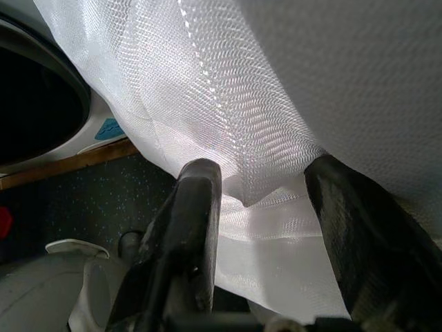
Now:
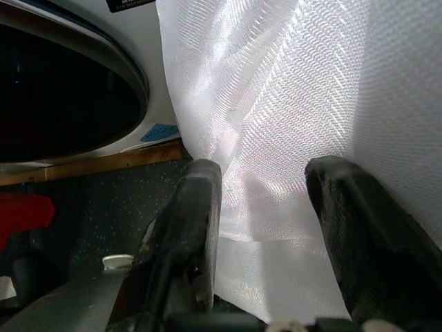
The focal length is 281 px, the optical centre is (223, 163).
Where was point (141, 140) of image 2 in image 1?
[95, 138]
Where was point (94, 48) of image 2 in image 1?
[6, 38]
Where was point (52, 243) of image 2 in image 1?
[14, 252]
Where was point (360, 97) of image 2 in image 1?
moved
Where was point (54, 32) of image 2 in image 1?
out of view
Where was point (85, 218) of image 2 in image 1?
[47, 223]
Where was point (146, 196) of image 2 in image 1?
[107, 193]
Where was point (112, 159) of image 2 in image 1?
[70, 161]
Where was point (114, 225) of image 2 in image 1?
[77, 226]
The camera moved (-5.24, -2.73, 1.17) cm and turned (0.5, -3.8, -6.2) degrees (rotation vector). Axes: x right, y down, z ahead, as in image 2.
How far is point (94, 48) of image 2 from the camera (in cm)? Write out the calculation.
Match in image 1: (6, 38)
Lens distortion: small
With the camera's turn undone = (6, 38) rotated by (-0.5, 3.8, 6.2) degrees = (49, 26)
Shift in x = 49 - 94 = -45 px
Pixels from centre = 49 - 223 = -174 px
Depth = (focal length · move right - pixels from centre · move ahead) / shift = (281 · (-5.24) - (-174) · 1.17) / (-45) = (-1472.44 - (-203.58)) / (-45) = -1268.86 / (-45) = 28.2 cm
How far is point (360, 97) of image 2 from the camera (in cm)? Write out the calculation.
Match in image 1: it moved, so can't triangulate
Depth by eye ≈ 8.1 cm
